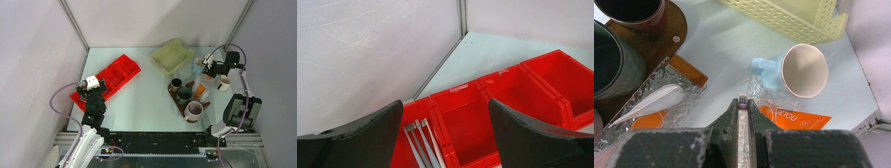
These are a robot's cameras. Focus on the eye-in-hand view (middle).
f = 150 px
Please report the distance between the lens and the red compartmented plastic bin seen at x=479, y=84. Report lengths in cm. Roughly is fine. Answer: 35cm
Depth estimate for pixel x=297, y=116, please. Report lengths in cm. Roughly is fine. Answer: 25cm
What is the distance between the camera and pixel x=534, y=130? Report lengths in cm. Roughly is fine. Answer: 7cm
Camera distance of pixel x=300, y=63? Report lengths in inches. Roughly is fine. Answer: 9in
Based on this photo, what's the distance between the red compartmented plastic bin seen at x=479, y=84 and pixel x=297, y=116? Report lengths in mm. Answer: 350mm
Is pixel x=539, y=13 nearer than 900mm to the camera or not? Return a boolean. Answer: true
